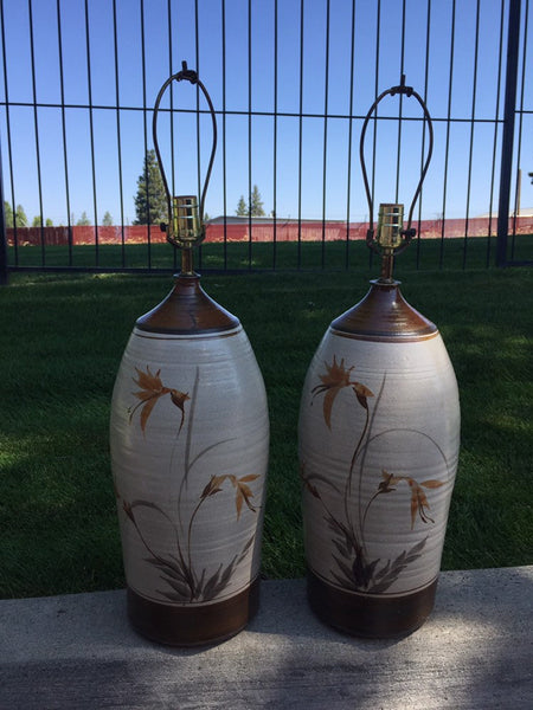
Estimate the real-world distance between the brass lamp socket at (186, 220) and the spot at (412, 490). 47.8 cm
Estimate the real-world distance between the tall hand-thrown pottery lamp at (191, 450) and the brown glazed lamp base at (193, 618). 25.7 cm
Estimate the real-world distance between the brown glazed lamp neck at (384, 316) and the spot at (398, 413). 13.4 cm
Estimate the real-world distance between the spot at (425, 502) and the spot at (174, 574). 35.6 cm
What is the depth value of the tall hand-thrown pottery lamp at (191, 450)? 126.2 cm
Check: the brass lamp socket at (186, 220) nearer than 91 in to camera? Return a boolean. true
